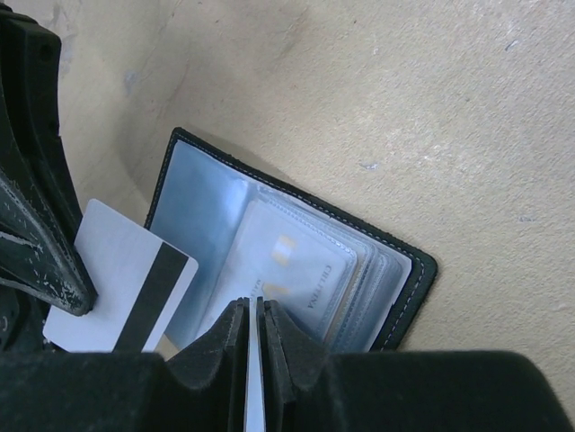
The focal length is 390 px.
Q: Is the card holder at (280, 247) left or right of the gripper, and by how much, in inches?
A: 0.4 in right
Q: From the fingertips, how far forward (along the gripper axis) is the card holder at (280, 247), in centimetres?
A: 2.3 cm
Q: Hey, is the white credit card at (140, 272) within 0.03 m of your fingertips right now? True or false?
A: false
